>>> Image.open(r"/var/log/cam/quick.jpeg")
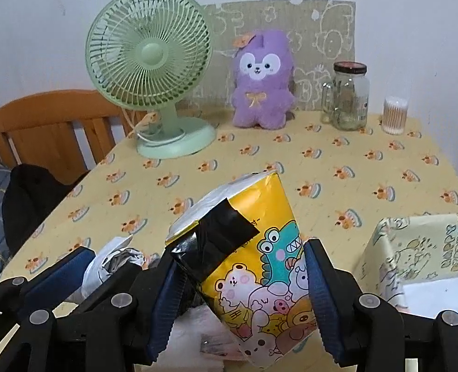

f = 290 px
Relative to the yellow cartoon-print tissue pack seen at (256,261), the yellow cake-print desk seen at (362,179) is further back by 31.9 centimeters.
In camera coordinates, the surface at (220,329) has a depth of 23.9 centimeters.
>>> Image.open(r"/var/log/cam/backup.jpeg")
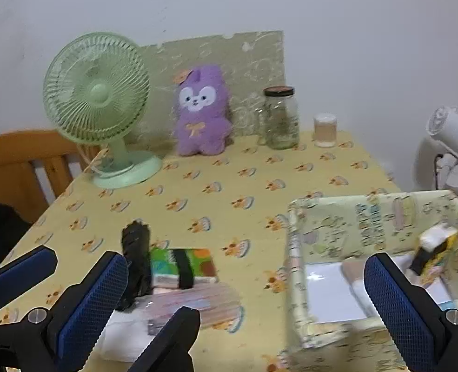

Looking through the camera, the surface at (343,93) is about 70.8 centimeters away.
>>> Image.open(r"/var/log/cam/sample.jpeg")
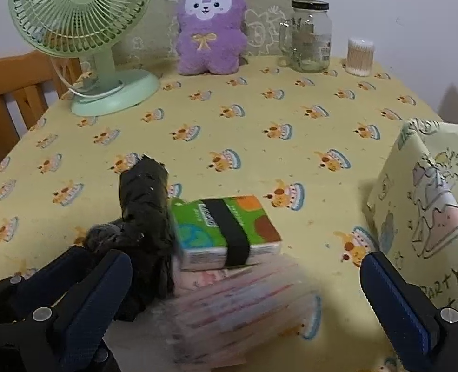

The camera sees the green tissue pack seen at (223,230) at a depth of 18.9 centimeters.
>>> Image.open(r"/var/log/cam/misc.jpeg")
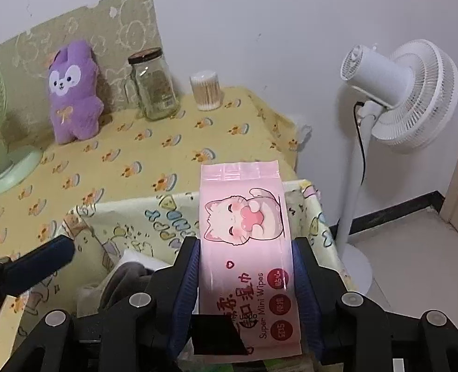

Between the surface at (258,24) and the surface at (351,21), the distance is 25.1 centimeters.
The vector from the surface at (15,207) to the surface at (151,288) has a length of 48.5 centimeters.
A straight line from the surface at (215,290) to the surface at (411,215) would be 137.3 centimeters long.
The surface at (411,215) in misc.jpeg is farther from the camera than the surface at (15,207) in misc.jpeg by 75.3 centimeters.
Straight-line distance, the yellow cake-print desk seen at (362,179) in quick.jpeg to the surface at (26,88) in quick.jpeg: 108.0 centimeters.
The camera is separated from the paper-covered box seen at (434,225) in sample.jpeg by 11.5 centimeters.
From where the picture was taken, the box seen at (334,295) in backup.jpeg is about 27.7 centimeters away.
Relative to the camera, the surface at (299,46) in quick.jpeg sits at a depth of 60.2 centimeters.
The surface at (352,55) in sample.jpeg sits 48.6 centimeters from the camera.
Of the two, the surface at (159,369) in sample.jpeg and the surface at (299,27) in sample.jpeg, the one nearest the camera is the surface at (159,369) in sample.jpeg.
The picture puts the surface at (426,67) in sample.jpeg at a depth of 58.7 centimeters.
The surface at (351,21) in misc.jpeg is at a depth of 59.8 centimeters.
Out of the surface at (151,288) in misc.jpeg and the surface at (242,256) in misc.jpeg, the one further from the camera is the surface at (242,256) in misc.jpeg.
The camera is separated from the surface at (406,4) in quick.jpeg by 47.3 centimeters.
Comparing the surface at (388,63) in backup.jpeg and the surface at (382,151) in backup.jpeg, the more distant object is the surface at (382,151) in backup.jpeg.
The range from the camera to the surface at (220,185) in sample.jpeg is 28.0 centimeters.
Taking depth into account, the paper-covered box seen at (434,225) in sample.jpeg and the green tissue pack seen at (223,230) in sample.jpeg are 12.9 centimeters apart.
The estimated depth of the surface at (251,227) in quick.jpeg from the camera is 10.2 centimeters.
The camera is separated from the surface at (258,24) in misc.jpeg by 58.8 centimeters.
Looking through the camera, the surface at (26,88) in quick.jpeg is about 80.5 centimeters away.
